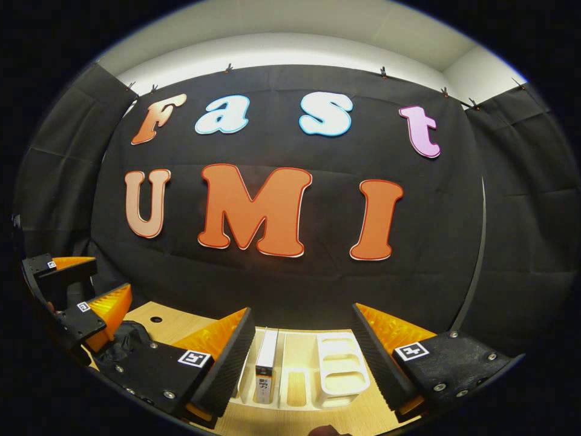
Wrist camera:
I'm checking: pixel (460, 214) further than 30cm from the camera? Yes.
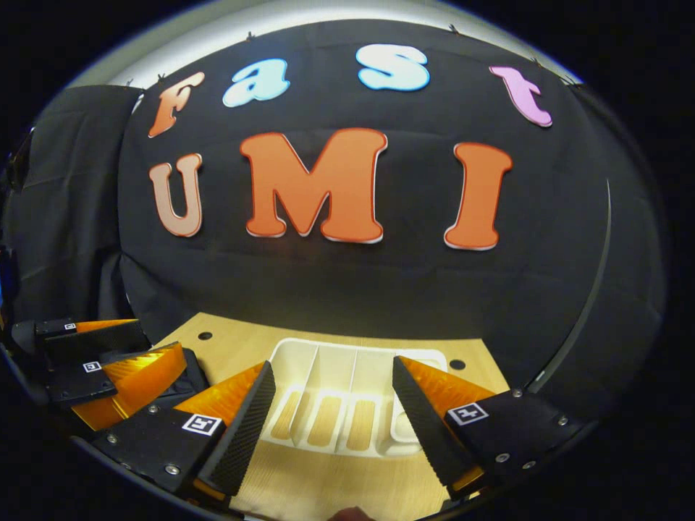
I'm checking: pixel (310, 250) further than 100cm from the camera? No.
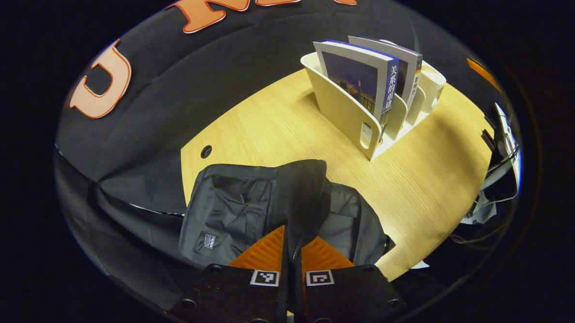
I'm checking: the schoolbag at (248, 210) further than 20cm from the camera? Yes.
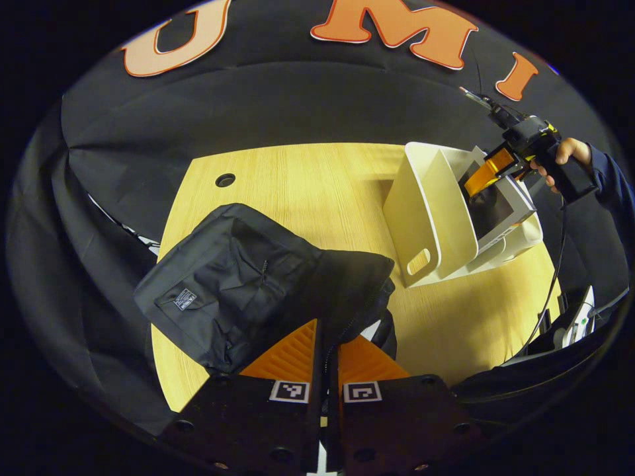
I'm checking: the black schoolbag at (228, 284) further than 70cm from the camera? No.
